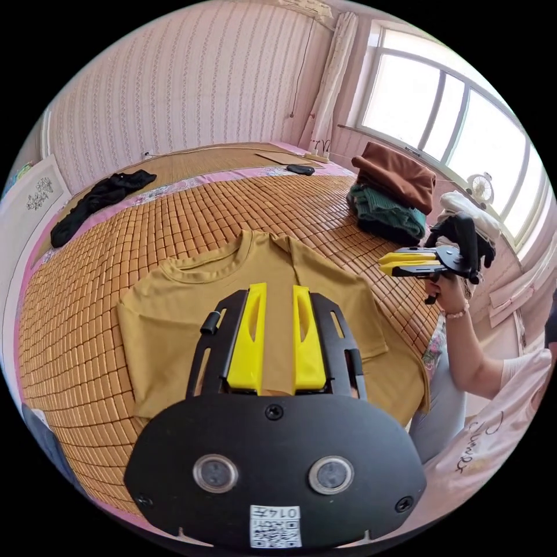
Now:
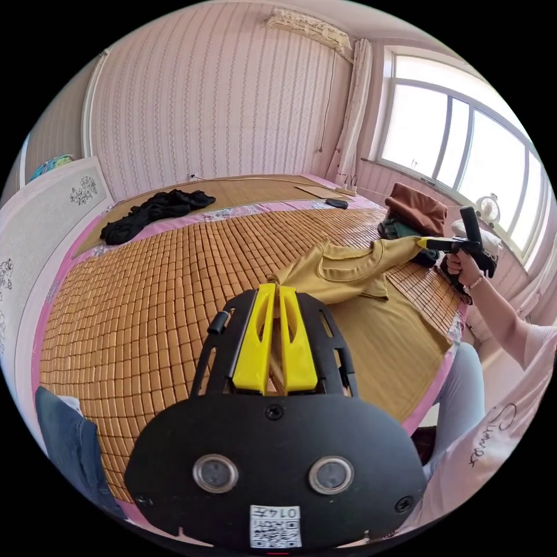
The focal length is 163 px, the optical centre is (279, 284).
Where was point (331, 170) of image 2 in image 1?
[305, 137]
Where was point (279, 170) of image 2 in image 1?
[244, 138]
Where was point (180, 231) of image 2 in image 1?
[109, 221]
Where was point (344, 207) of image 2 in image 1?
[309, 173]
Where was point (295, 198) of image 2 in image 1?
[249, 166]
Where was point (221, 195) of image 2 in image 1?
[166, 171]
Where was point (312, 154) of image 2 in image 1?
[282, 120]
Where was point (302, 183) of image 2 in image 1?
[267, 150]
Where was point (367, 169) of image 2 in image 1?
[345, 136]
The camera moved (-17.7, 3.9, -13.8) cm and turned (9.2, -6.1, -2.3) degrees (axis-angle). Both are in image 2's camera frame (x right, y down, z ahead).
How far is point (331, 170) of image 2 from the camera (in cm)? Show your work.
In image 1: (305, 137)
Lens distortion: too large to triangulate
Depth ≈ 202.6 cm
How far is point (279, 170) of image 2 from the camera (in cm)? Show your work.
In image 1: (244, 138)
Lens distortion: too large to triangulate
Depth ≈ 181.8 cm
